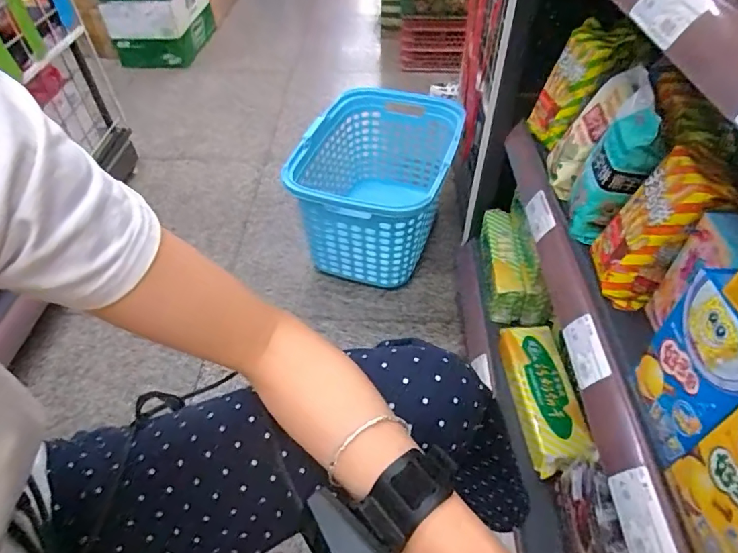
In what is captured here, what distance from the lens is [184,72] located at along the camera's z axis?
1.950 m

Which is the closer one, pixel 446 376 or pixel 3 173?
pixel 3 173

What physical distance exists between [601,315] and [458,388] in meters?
0.241

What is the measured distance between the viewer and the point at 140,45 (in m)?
1.863

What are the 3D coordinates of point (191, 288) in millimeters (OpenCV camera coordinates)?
(-117, 8, 317)

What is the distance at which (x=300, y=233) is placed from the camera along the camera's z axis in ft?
3.930

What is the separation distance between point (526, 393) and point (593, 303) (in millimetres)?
227

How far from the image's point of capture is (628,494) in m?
0.407

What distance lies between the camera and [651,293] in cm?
50.6

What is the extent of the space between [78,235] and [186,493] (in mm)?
223

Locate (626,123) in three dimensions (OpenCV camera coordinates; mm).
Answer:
(280, -166, 523)

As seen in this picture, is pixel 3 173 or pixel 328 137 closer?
pixel 3 173

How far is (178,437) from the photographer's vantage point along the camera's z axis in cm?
37.6

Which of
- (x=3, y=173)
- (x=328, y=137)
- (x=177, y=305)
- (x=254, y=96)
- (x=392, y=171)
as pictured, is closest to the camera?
(x=3, y=173)

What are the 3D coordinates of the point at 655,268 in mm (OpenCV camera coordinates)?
(284, -8, 477)

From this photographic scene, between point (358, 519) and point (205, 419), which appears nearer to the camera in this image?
point (358, 519)

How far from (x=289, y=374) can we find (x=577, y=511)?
1.373ft

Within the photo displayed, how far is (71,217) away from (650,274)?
495 mm

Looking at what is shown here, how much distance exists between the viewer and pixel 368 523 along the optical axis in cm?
28.2

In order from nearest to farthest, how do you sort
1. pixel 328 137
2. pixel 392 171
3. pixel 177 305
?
pixel 177 305
pixel 328 137
pixel 392 171

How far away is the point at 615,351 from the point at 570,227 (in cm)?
18.5

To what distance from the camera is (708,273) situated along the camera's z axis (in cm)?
34.7

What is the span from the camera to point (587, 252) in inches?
22.87
